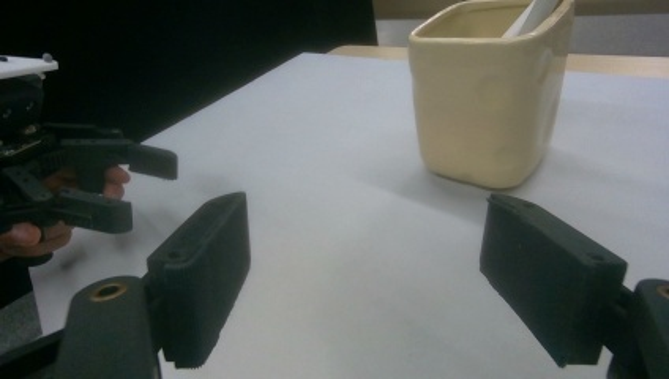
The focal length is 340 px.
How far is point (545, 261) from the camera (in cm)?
7.5
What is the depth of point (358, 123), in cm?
38.7
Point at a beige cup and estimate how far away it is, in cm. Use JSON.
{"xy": [488, 76], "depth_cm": 19.8}
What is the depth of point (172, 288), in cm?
6.4
